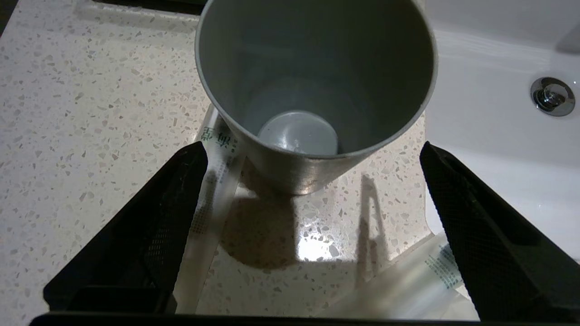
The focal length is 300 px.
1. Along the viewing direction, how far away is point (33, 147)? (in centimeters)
The depth is 19 centimeters.
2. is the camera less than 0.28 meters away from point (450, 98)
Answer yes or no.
No
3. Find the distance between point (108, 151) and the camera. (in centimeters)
It's about 19 centimeters away.
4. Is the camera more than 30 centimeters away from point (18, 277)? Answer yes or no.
No
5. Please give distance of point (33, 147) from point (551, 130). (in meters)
I'd say 0.54 meters.
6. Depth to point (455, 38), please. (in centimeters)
The depth is 39 centimeters.
